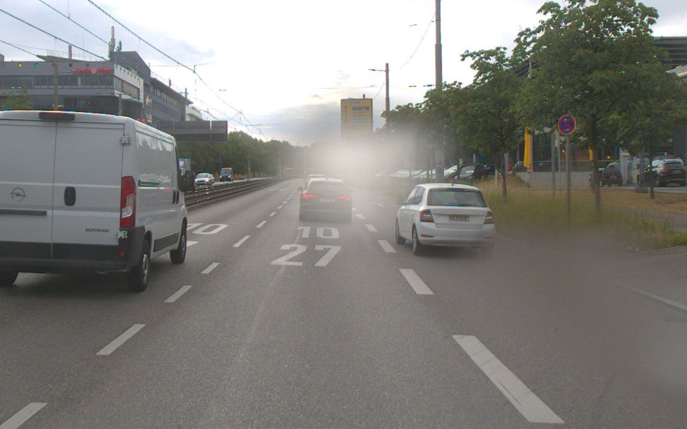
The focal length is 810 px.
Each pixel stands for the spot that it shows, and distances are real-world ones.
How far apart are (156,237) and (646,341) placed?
6.30 metres

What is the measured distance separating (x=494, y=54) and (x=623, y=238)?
12488mm

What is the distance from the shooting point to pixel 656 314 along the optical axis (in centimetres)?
1037

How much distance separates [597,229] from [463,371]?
1217 cm

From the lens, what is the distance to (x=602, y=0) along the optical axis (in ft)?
59.8

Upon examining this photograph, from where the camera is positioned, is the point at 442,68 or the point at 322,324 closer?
the point at 322,324

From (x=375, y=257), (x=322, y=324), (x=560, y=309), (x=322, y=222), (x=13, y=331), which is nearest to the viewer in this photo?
(x=13, y=331)

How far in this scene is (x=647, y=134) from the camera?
114ft

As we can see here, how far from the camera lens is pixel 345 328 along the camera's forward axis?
8.68 meters

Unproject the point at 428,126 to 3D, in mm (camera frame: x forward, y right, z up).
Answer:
(37707, 3963, 3923)

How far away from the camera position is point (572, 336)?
28.3 ft

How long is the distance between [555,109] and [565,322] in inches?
394

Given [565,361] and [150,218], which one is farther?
[150,218]

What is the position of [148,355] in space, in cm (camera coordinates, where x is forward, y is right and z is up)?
(697, -169, -117)

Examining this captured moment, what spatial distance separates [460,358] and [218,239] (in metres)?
12.5

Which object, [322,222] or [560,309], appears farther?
[322,222]

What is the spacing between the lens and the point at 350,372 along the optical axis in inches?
262

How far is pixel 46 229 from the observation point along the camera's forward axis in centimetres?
911

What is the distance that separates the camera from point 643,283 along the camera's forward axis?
42.5ft

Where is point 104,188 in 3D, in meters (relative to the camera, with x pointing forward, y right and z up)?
(9.11, -2.75, 0.28)

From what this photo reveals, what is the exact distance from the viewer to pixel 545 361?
7.36m

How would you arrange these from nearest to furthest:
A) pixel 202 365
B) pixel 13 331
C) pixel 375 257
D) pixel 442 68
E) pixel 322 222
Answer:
1. pixel 202 365
2. pixel 13 331
3. pixel 375 257
4. pixel 322 222
5. pixel 442 68

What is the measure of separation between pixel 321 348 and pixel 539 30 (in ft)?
47.7
